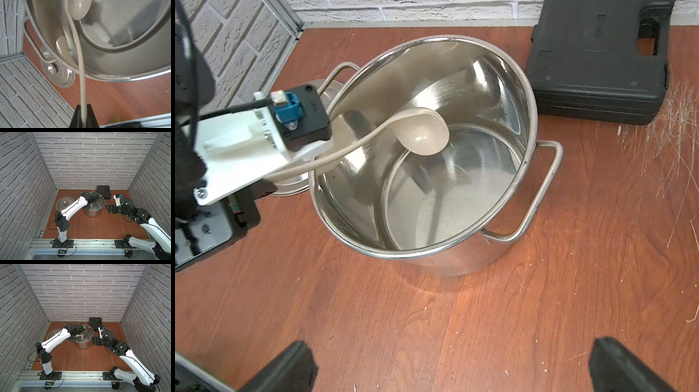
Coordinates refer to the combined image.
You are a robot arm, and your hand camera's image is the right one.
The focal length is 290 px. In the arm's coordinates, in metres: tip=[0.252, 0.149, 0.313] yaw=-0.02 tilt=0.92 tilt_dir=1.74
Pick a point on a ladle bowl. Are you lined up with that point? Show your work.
Ladle bowl: pixel (425, 132)
Where the gripper would land if it went straight down: (513, 341)
Offset right in the image ~ -0.114 m
Offset up in the image ~ 0.281 m
Image right, in the arm's axes = (cos(yaw), sin(yaw)) = (cos(-0.02), sin(-0.02)) = (1.000, -0.020)
Image up, in the arm's axes = (-sin(yaw), cos(yaw)) = (0.020, 1.000)
Move = offset right * image right + offset up * image up = -0.114 * (1.000, -0.020) + 0.281 * (0.020, 1.000) = (-0.108, 0.283) m
New position = tip + move = (0.252, 0.149) + (-0.108, 0.283) = (0.144, 0.432) m
Length of the move = sqrt((-0.108)**2 + 0.283**2) = 0.303 m
Lined up (within 0.02 m)? 0.303 >= 0.02, so no
